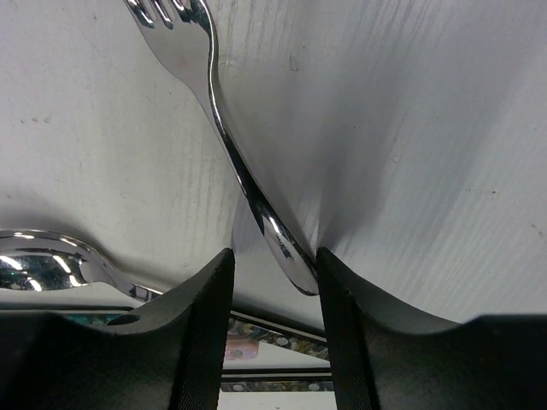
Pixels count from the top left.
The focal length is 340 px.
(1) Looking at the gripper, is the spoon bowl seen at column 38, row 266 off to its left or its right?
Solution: Pretty sure it's left.
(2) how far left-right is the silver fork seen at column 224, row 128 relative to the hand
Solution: Should be 1.9cm to the left.
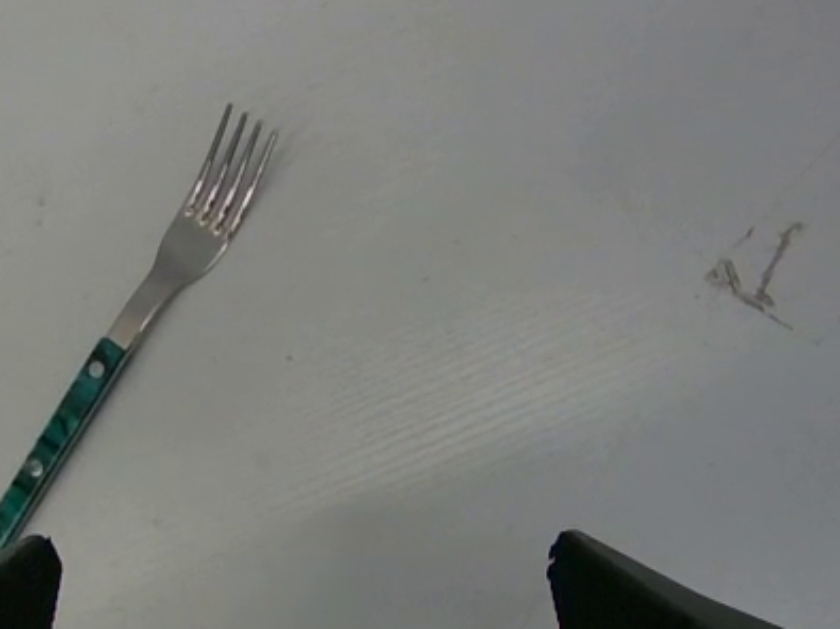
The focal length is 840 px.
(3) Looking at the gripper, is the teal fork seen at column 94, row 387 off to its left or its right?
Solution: Pretty sure it's left.
